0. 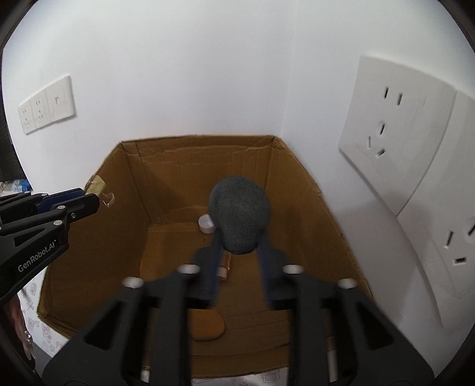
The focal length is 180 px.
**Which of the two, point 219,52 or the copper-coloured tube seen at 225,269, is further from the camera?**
The copper-coloured tube seen at 225,269

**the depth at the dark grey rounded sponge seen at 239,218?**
11.2 centimetres

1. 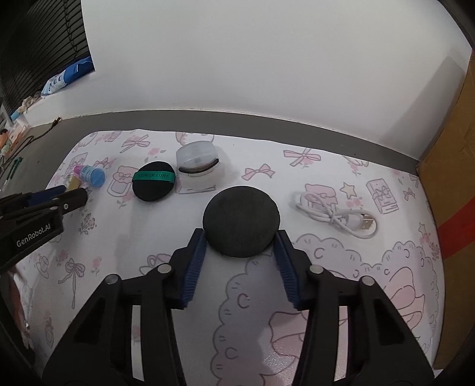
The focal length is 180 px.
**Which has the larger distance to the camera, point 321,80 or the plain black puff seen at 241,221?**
Point 321,80

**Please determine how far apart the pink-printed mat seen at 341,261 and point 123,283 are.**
14.3 centimetres

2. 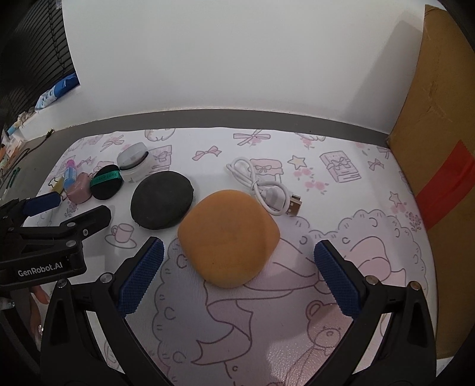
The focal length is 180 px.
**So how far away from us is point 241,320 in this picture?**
9.2 centimetres

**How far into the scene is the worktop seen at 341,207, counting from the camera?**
13.8 centimetres

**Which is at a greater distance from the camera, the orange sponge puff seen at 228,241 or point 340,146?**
Point 340,146

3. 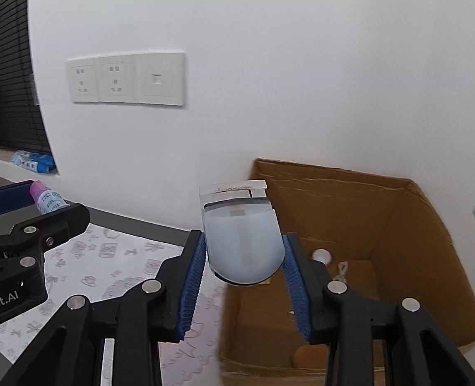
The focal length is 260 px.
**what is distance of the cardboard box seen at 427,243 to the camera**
29.5 centimetres

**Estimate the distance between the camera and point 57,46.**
34.4 centimetres

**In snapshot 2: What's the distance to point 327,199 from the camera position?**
14.4 centimetres

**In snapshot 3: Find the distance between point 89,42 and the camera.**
33.5 centimetres

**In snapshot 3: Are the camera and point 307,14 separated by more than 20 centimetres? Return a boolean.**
True

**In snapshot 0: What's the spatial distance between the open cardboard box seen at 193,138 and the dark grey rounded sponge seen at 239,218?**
21.2 centimetres

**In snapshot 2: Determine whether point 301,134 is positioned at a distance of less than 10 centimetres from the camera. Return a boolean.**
False

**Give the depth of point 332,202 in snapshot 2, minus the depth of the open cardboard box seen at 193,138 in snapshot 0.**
-14.2 centimetres

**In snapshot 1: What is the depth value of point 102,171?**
15.2 centimetres

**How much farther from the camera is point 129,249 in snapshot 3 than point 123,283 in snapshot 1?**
44.4 centimetres

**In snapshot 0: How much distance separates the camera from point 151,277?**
29.2 centimetres

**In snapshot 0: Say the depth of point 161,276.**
29.8 centimetres

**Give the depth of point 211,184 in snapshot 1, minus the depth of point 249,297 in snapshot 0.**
-12.8 centimetres

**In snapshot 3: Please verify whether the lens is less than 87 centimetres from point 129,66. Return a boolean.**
True

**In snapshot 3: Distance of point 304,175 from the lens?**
39.1 centimetres

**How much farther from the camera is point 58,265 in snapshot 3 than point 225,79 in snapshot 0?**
19.8 centimetres

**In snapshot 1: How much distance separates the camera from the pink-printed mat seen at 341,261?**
11.6 centimetres

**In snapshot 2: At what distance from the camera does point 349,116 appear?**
21.3 centimetres

